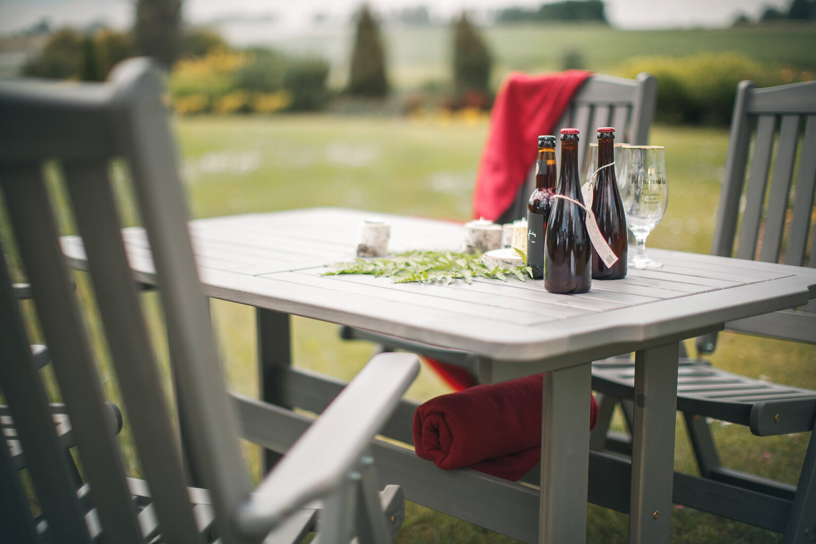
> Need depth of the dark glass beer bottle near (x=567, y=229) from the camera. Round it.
Approximately 1.6 metres
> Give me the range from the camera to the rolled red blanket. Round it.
Approximately 1.7 metres
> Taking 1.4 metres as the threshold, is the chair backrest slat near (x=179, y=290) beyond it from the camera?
Nope
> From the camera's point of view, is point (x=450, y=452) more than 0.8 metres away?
Yep
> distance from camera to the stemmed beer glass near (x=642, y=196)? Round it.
Approximately 1.8 metres
